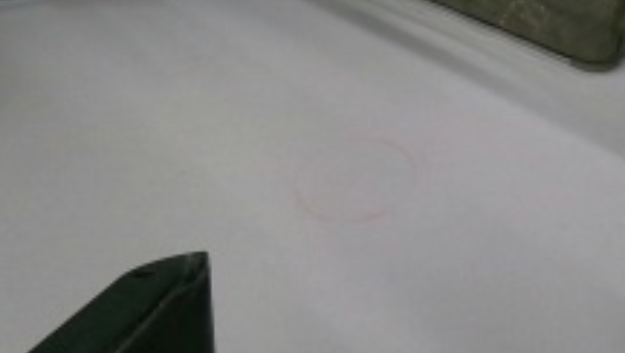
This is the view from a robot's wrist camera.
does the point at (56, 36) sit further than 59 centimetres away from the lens No
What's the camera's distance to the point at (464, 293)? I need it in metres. 0.161 metres
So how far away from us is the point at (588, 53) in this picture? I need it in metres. 0.219 metres
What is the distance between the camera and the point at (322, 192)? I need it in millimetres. 202 millimetres
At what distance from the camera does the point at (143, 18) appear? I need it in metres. 0.316 metres
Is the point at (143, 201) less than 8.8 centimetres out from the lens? No
